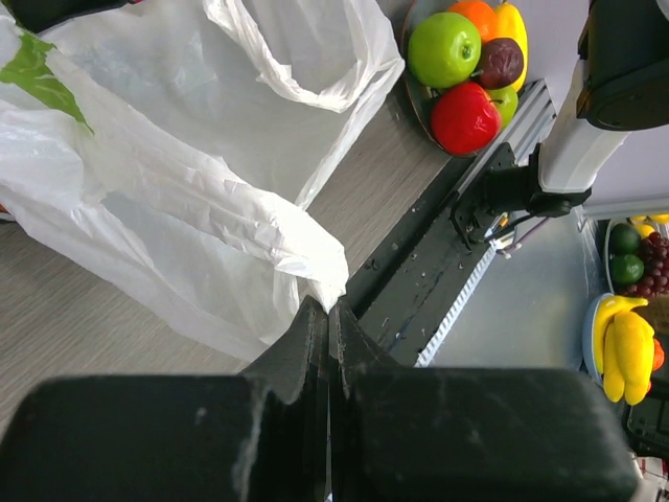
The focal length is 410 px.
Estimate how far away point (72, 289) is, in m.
0.28
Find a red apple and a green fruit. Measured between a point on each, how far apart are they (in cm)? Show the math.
Red apple: pixel (465, 119), depth ≈ 46.6 cm
Green fruit: pixel (444, 44), depth ≈ 43.7 cm
Difference in the image plane ≈ 7.8 cm
Depth difference = 46.6 - 43.7 = 2.9 cm
Total distance = sqrt(difference in the image plane^2 + depth difference^2) = sqrt(7.8^2 + 2.9^2) = 8.3 cm
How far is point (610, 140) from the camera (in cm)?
36.0
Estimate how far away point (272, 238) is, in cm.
13.9
